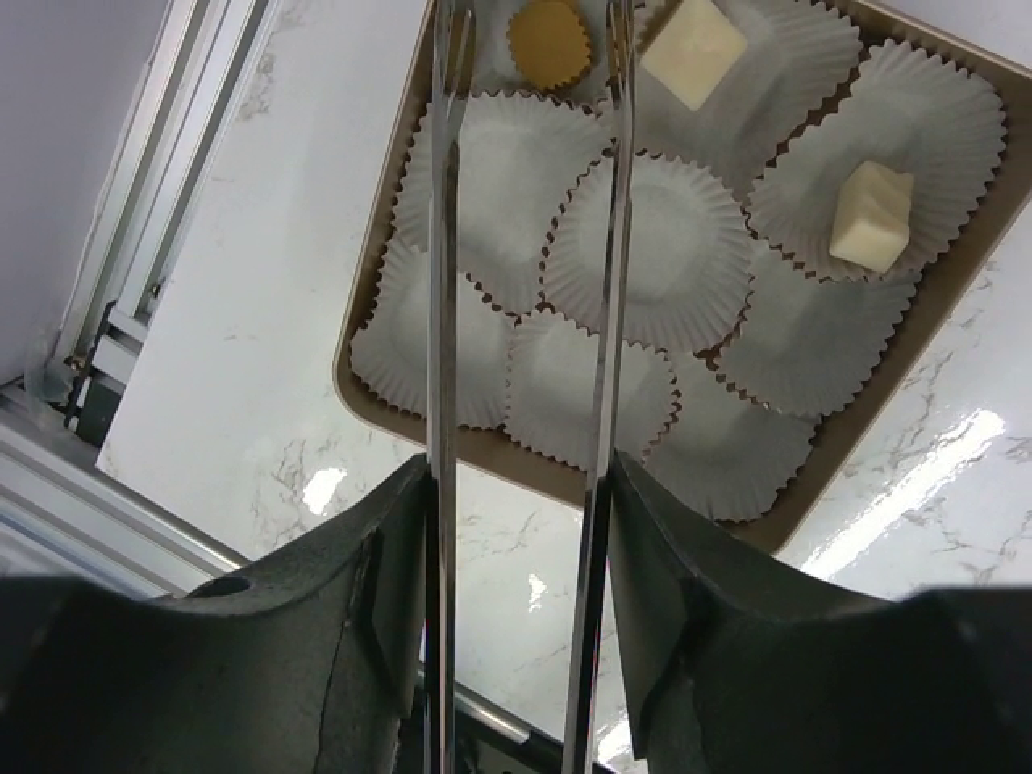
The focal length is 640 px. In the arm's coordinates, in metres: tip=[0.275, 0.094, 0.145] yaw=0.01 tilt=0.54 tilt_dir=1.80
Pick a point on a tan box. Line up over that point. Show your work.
Tan box: pixel (486, 450)
Where the gripper would land: (555, 344)
Gap right in the image ≈ -0.026 m
Gap up in the image ≈ -0.042 m
Image right, in the arm's axes = (cos(yaw), sin(yaw)) = (cos(0.01), sin(0.01)) = (1.000, 0.010)
Image up, in the arm's axes = (-sin(yaw), cos(yaw)) = (-0.010, 1.000)
Move = gap right × image right + gap up × image up = -0.026 × (1.000, 0.010) + (-0.042) × (-0.010, 1.000) = (-0.026, -0.042) m
New position = tip + move = (0.275, 0.094) + (-0.026, -0.042) = (0.249, 0.052) m
Distance to move = √((-0.026)² + (-0.042)²) = 0.049 m
Lined up already (within 0.02 m)? 0.049 ≥ 0.02, so no
